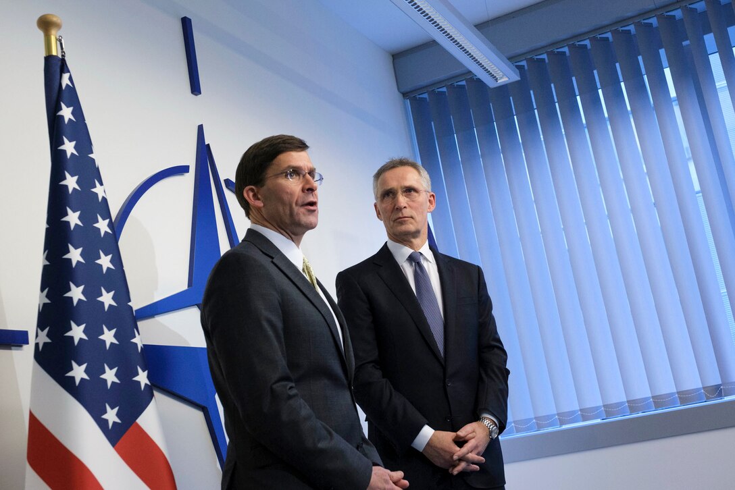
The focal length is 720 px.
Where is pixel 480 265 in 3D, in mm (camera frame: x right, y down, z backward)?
(693, 126, -4438)

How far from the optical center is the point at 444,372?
8.18ft

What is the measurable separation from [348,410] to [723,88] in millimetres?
3264

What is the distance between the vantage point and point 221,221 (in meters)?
3.00

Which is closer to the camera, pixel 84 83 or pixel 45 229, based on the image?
pixel 45 229

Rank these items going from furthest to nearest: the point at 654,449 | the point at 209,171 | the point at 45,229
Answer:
the point at 654,449
the point at 209,171
the point at 45,229

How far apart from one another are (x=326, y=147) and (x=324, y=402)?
2.36 m

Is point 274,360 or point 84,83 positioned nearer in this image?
point 274,360

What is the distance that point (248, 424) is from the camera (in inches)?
64.3

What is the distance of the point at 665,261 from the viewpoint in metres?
4.00

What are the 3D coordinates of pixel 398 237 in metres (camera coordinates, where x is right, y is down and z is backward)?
(0.12, -0.03, -2.81)

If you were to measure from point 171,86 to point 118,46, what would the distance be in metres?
0.28

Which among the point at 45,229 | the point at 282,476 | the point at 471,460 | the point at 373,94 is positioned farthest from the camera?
the point at 373,94

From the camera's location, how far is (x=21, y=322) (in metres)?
2.03

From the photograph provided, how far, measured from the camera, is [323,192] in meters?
3.77

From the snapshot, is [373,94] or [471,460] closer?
[471,460]

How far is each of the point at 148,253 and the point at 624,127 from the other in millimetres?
2879

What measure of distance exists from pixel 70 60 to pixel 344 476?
1.69m

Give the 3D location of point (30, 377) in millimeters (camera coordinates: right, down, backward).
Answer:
(-944, 371, -2025)

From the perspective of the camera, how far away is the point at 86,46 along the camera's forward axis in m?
2.53

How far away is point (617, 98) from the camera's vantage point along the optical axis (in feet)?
13.9

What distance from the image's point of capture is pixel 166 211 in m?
2.70

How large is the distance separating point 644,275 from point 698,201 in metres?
0.50
